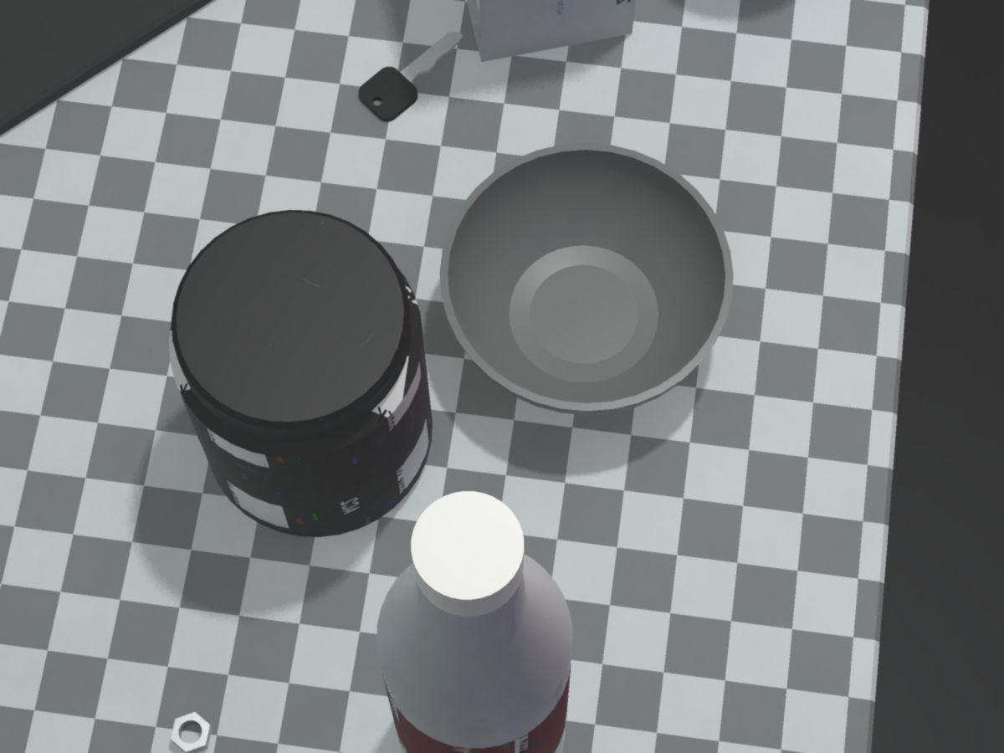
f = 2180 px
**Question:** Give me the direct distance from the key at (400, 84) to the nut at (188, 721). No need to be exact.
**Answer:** It comes to 11 inches.

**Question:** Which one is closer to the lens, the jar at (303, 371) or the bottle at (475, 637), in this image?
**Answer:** It looks like the bottle is nearer.

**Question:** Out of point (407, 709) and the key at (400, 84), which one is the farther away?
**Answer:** That's the key at (400, 84).

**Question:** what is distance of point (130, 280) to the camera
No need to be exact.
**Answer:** It's 34 inches away.

